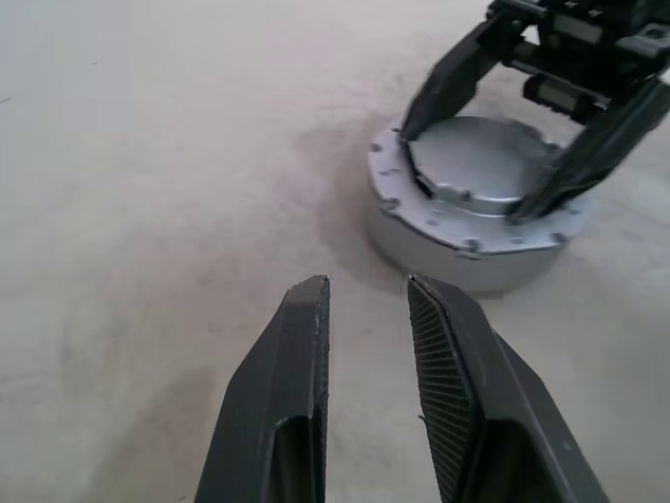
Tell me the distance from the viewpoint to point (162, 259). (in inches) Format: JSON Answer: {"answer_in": 8.1}
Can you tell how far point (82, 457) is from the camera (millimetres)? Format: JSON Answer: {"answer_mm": 148}
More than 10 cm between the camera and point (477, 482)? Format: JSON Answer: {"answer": false}
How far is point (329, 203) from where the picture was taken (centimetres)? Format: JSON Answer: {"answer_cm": 23.3}
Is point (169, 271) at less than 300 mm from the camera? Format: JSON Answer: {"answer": true}
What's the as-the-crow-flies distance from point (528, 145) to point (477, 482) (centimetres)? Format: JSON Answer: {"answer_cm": 17.2}
